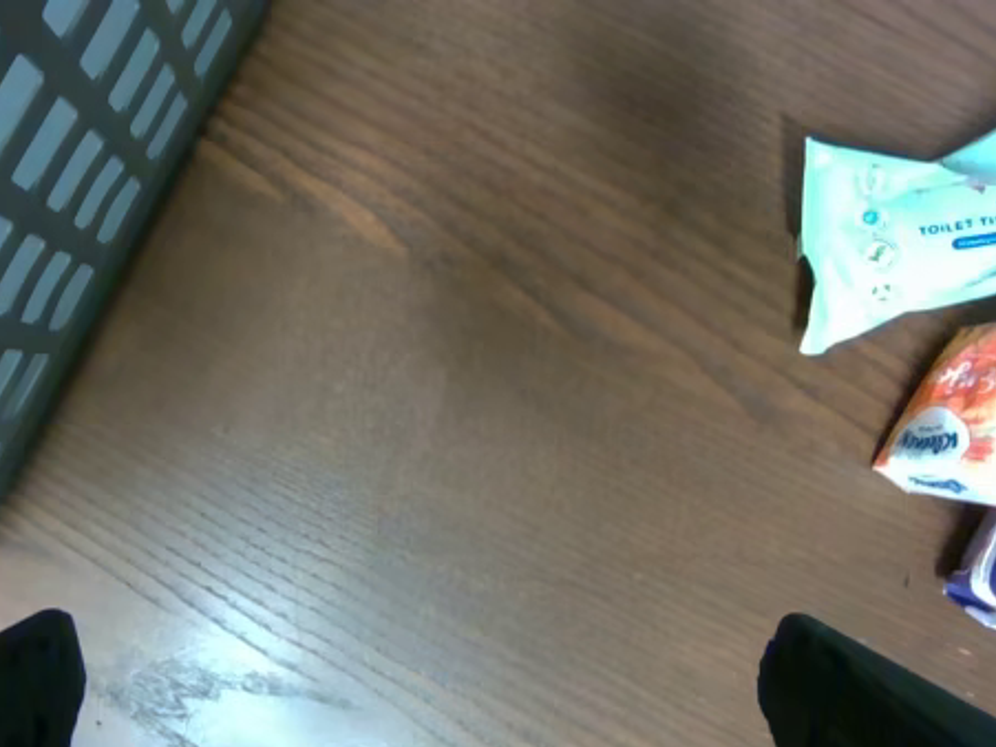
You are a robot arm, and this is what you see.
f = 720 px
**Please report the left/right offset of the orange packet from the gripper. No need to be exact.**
right by 8 inches

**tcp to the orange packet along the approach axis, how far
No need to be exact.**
approx. 6 inches

